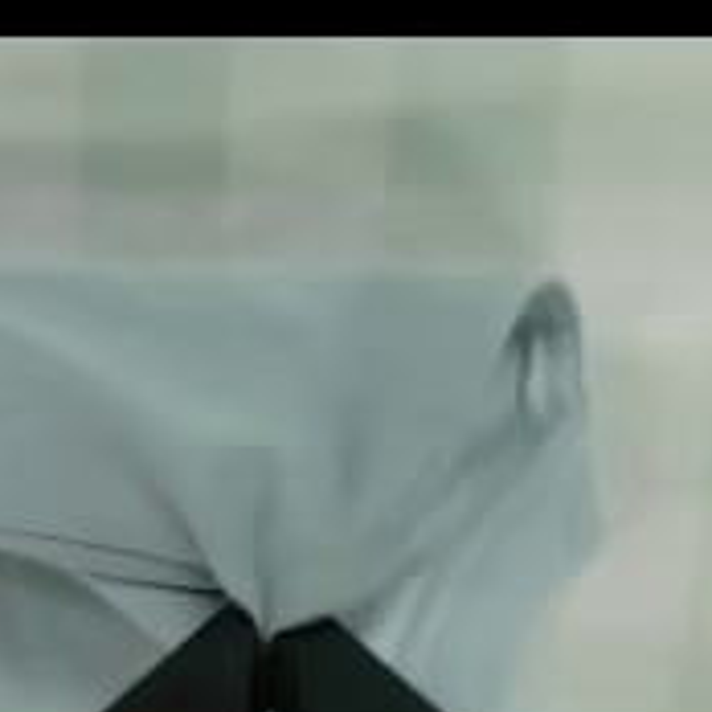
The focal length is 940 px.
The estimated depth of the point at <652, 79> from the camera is 23.9 centimeters.
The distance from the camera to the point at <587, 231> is 24.2 centimeters.
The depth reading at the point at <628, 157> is 24.0 centimeters.
